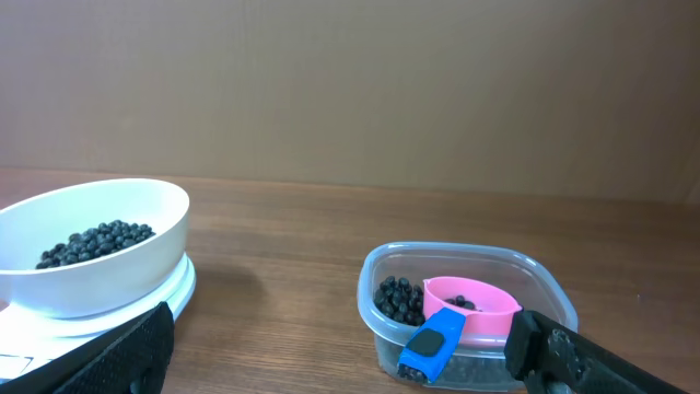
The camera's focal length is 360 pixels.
Find the depth of the white bowl at (81,289). (Unit: millimeters)
261 mm.
Please state the horizontal and vertical adjustment that aligns the gripper's axis with the scale at (37,337). (Unit: millimeters)
254 mm to the left, 153 mm down.
How much further along its pointing direction must the tool tip go to reach the level of the scale at (37,337) in millimeters?
140 mm.
What forward distance along the gripper's pointing direction separates the fingertips from the pink scoop at (489,319) in millimeters?
123 mm.
What lateral offset separates the pink scoop at (489,319) from the gripper's fingertips in millimeters?
102 mm to the right.
Would a move to the left bring the gripper in line with the white bowl at (81,289)?
Yep.
